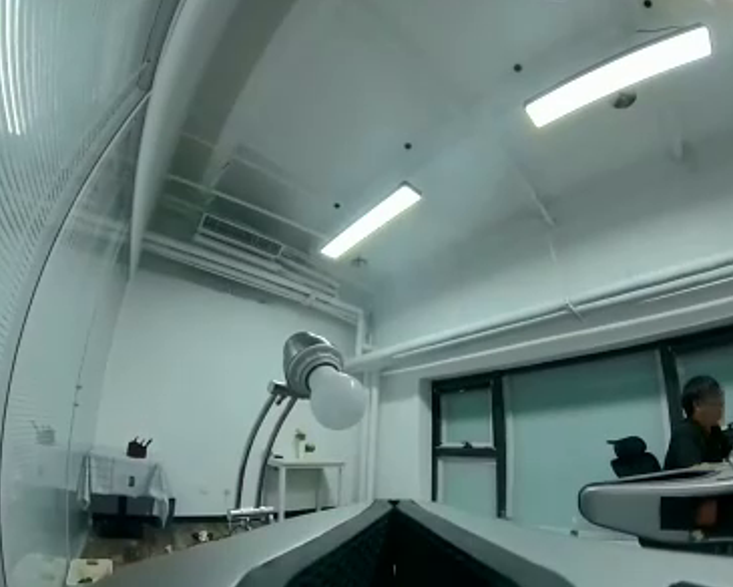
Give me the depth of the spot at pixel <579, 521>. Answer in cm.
189.5

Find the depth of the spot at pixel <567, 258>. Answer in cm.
259.3

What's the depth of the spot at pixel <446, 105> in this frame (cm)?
225.4

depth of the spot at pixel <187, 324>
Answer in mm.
3104

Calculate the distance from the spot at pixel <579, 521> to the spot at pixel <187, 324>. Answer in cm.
447.3

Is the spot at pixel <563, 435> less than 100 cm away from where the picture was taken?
No.

